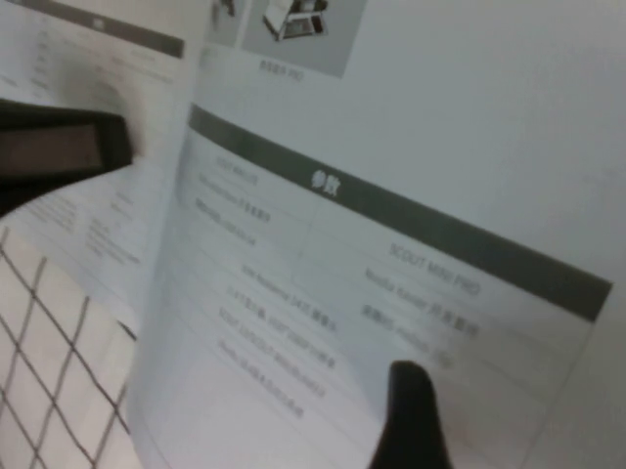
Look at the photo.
> What's the camera's distance to the spot at (324, 215)?
A) 8.1 cm
B) 18.2 cm
C) 12.2 cm
D) 5.5 cm
B
> distance from the spot at (281, 172) to the spot at (510, 242)?
A) 7.9 cm
B) 4.9 cm
A
> How far off is the spot at (281, 172) from whoever took this picture?
A) 12.4 cm
B) 19.4 cm
B
> closer one? the spot at (592, 395) / the spot at (450, 226)
A) the spot at (450, 226)
B) the spot at (592, 395)
B
> How far is the spot at (510, 242) from me, looking through this camera?
A) 14.5 cm
B) 22.2 cm
A
> Given the spot at (375, 182) and the spot at (544, 316), return the one farther from the camera.
A) the spot at (375, 182)
B) the spot at (544, 316)
A
